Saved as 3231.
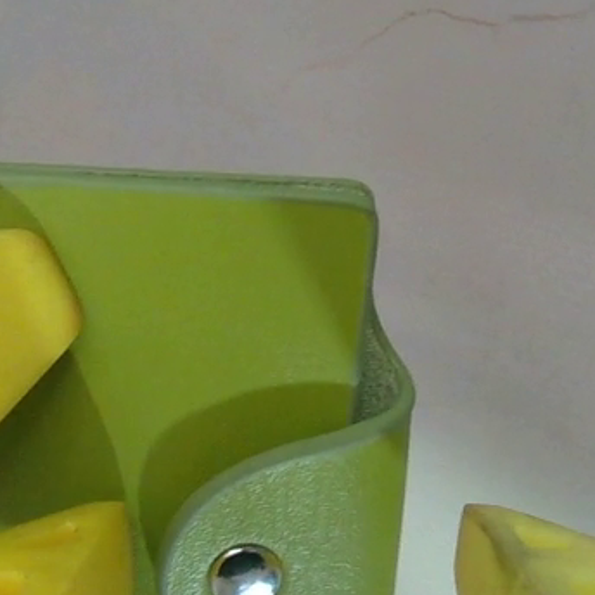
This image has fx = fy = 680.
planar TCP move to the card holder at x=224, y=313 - left 1.0 cm, up 2.9 cm
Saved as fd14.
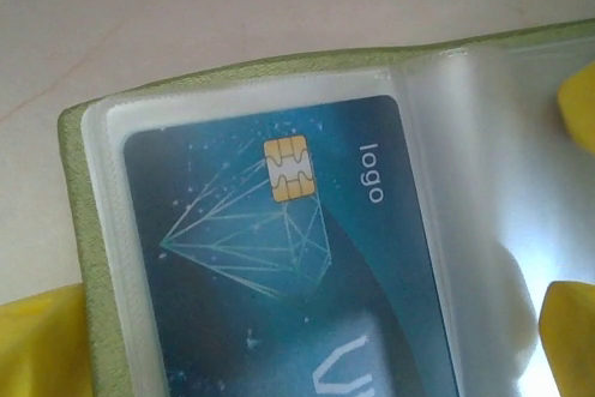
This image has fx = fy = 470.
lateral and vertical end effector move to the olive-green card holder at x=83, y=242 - left 4.4 cm, up 1.7 cm
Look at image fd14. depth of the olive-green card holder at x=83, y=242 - 8.5 cm
